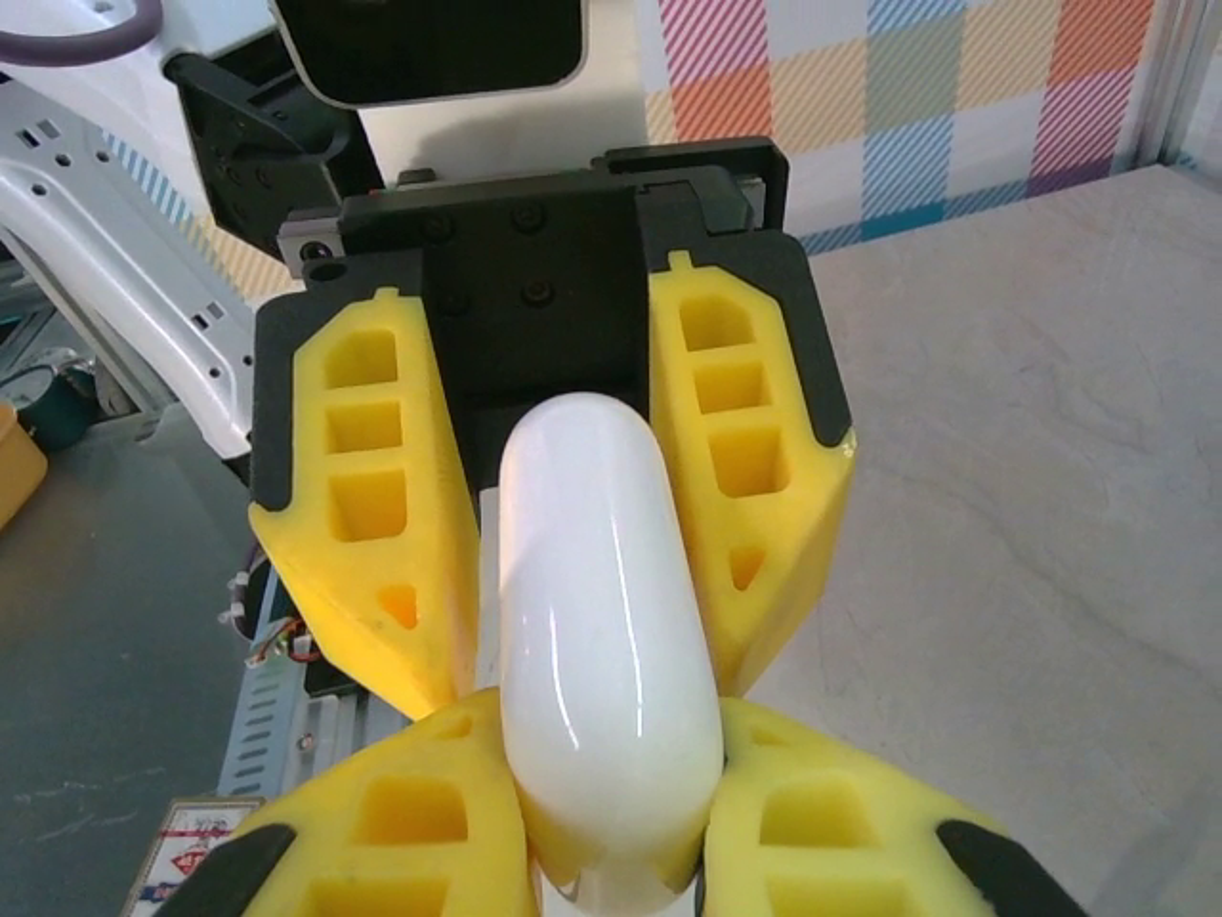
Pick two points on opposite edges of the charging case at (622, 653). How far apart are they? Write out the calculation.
Physical size ≈ 2.0 cm
Endpoints: (502, 668), (704, 643)
Size in the image = √((704 − 502)² + (668 − 643)²) = 204 px
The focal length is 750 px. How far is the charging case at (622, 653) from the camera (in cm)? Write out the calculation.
Distance from the camera = focal length × physical size ÷ size in the image = 750 × 2.0 ÷ 204 = 7.4 cm
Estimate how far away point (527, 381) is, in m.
0.152
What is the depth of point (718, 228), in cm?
12.9
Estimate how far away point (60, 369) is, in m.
0.748
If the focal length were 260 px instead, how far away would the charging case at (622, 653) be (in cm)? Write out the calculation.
Distance from the camera = focal length × physical size ÷ size in the image = 260 × 2.0 ÷ 204 = 2.5 cm
